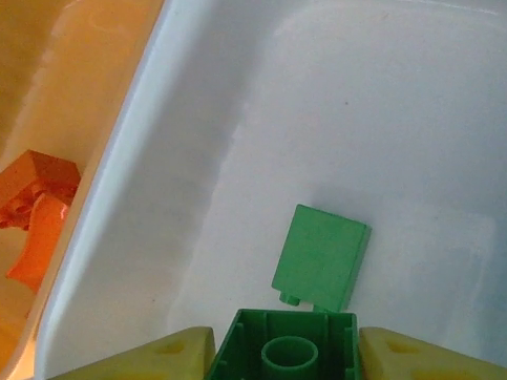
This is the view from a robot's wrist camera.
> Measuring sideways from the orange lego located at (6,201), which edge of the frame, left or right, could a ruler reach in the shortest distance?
left
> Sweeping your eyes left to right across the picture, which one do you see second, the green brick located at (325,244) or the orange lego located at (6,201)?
the green brick
